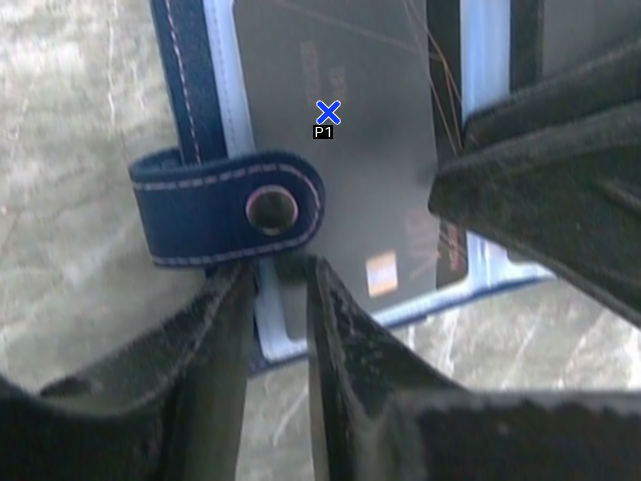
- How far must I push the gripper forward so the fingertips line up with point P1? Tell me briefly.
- Around 24 mm forward.
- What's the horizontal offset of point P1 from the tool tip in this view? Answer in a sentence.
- I'd say 4 mm right.
